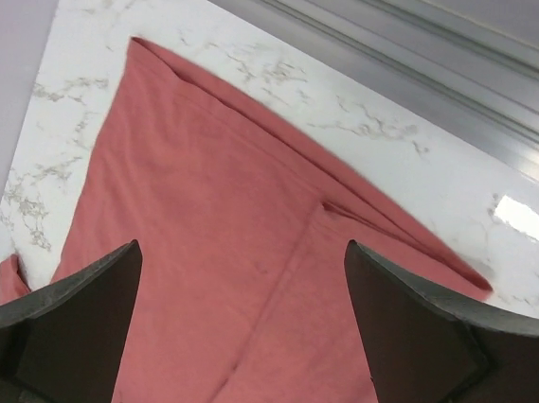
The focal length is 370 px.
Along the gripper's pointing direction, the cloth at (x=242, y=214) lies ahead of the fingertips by 12.6 cm.
